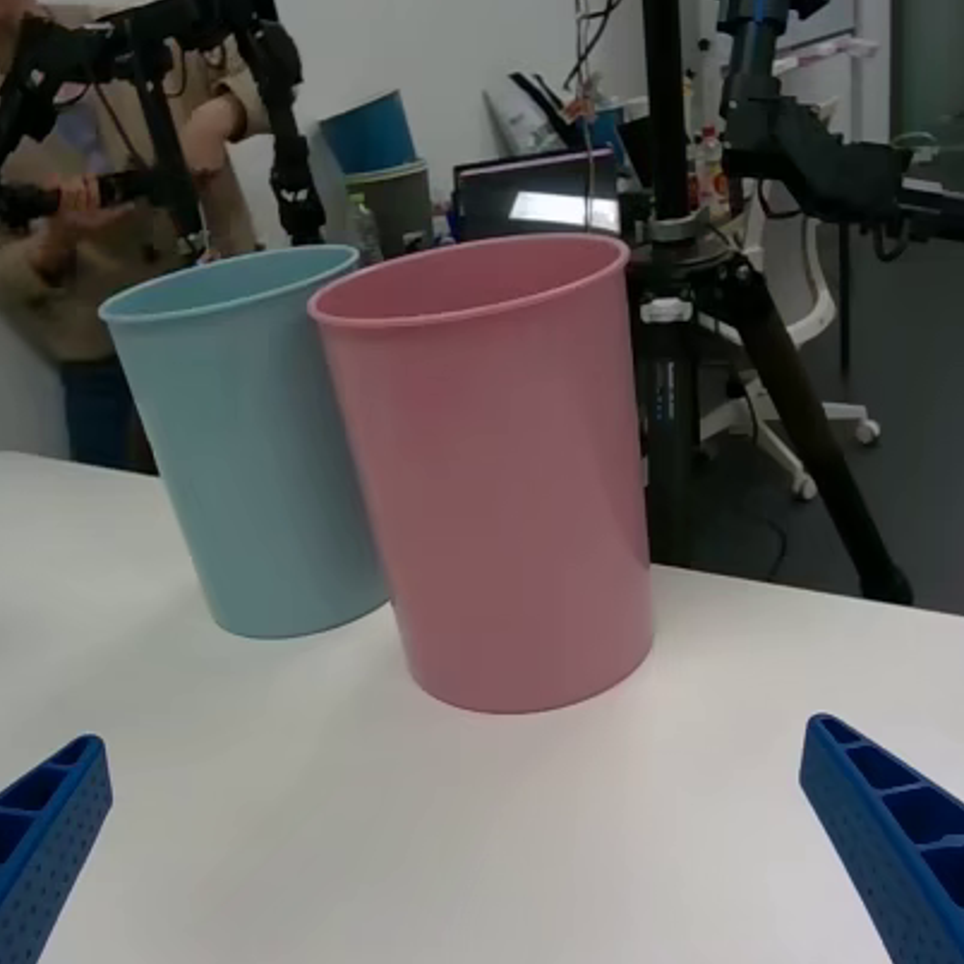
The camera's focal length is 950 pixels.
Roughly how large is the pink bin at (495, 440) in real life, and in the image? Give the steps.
Physical size ~ 26.6 cm
Opposite edges: (466, 245), (498, 712)
Size in the image = sqrt((498 - 466)**2 + (712 - 245)**2) = 468 px
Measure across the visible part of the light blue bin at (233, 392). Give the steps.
Physical size ~ 25.2 cm
Opposite edges: (226, 261), (259, 636)
Size in the image = sqrt((259 - 226)**2 + (636 - 261)**2) = 376 px
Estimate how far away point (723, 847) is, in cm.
39.0
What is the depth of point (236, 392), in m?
0.54
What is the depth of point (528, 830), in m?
0.42
